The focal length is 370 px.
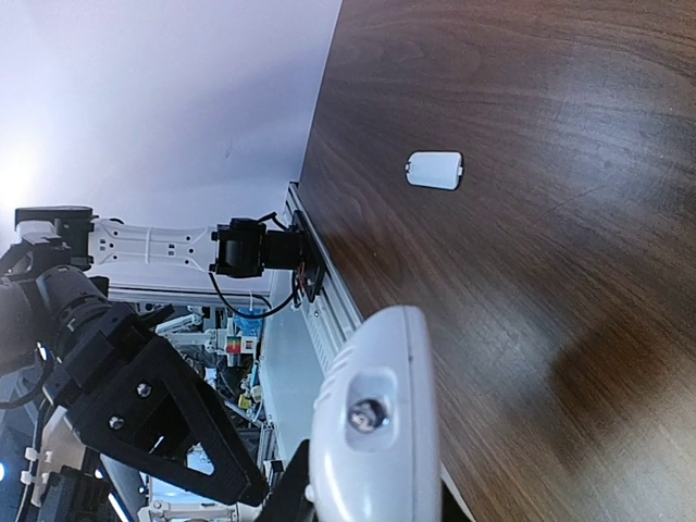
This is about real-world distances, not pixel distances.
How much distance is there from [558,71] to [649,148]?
75 millimetres

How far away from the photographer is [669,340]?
0.111 meters

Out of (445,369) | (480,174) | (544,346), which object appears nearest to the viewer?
(544,346)

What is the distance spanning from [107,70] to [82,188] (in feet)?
0.812

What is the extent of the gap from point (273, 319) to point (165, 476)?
701mm

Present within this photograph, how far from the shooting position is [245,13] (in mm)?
542

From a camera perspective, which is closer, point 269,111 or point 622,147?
point 622,147

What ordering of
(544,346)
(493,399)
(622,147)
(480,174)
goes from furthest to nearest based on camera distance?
(480,174), (493,399), (544,346), (622,147)

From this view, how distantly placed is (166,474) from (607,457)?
19.7cm

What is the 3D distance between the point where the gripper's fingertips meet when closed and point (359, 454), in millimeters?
55

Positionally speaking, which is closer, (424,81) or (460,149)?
(460,149)

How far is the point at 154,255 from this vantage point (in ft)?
1.541

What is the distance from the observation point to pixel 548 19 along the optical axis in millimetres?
168

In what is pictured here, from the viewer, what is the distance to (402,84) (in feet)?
1.100

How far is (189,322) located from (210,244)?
39.51 inches

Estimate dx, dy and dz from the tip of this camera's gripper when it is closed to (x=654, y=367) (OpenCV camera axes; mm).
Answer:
(126, -9, 24)

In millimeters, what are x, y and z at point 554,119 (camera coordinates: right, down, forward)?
(111, -77, 173)

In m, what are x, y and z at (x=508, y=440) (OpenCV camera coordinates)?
(0.092, 0.108, 0.188)

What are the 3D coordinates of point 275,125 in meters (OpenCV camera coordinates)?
(-0.150, -0.257, 0.671)

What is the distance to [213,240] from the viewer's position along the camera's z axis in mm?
499

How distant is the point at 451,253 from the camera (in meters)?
0.258

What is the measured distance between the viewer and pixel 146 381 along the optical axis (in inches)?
5.49

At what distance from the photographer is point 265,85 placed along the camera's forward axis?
0.624 m

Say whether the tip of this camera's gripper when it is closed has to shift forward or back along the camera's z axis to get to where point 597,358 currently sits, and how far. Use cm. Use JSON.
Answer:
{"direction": "forward", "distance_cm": 5.2}

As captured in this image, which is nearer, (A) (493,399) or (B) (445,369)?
(A) (493,399)

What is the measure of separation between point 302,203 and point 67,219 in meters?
0.396

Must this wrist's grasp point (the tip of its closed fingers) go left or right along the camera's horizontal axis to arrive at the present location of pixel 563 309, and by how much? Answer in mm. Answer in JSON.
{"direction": "right", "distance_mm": 106}
